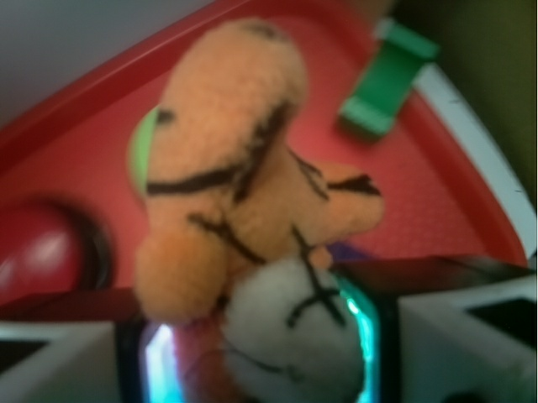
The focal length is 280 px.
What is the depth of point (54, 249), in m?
0.15
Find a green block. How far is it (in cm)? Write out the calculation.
Position in the image: (387, 80)
Edges: (364, 72), (408, 95)
Apparent span = sqrt((408 - 364)^2 + (95 - 72)^2) = 50 px
Actual span: about 3.1 cm
Distance from the camera = focal length * actual span / apparent span = 280 * 3.1 / 50 = 17.4 cm
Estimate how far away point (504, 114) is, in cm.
18.2
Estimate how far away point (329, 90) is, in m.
0.20
